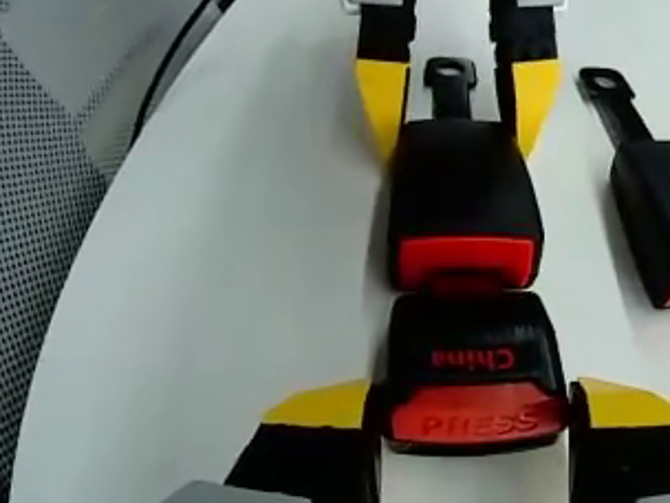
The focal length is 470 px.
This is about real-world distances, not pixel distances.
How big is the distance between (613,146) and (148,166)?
0.777 feet

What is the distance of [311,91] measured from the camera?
0.829 feet

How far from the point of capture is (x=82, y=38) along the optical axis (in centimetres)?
24.4

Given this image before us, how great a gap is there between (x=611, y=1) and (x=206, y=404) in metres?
0.39

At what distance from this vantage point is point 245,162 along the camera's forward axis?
222 mm

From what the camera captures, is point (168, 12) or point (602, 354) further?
point (168, 12)

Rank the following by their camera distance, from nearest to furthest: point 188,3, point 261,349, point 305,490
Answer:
point 305,490 < point 261,349 < point 188,3

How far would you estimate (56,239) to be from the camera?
230 mm

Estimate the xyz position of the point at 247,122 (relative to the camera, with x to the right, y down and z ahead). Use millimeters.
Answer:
(-48, -66, 241)

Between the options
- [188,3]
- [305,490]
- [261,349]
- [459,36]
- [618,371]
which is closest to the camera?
[305,490]

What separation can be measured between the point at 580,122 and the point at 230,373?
0.20 m

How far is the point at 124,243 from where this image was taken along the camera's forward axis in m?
0.20

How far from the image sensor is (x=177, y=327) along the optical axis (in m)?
0.17

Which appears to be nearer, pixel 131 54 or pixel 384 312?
pixel 384 312

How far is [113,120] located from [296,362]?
0.680 feet

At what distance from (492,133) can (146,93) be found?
0.732 feet

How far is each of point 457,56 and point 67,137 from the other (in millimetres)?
243

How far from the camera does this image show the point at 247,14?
0.34 m

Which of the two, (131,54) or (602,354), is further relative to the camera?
(131,54)

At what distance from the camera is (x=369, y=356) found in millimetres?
152

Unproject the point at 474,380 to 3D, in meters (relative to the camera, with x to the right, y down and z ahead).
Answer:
(0.035, 0.034, 0.115)

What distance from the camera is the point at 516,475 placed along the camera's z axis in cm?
11.9

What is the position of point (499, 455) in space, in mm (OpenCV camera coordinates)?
(45, 62, 124)
